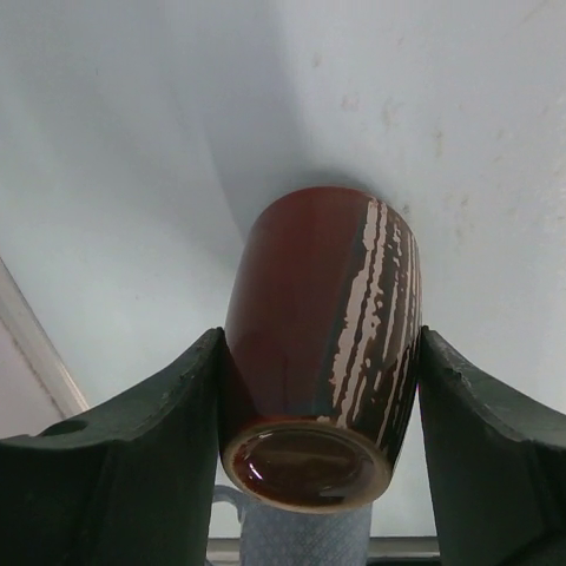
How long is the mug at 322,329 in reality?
About 100 mm, I think.
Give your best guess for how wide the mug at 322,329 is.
About 53 mm across.
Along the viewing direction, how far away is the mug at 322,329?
Looks like 116 mm.
